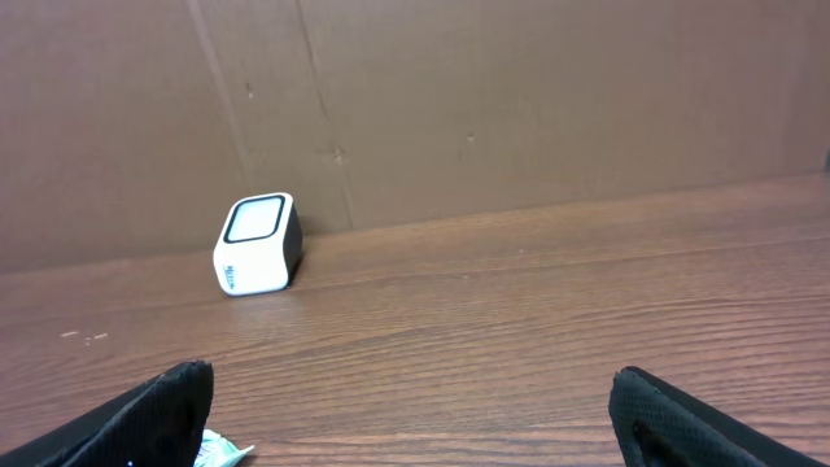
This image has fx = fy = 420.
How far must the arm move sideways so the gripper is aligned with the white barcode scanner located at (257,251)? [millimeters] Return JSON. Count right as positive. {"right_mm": -187}
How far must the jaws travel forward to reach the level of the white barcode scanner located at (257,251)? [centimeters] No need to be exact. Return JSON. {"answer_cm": 38}
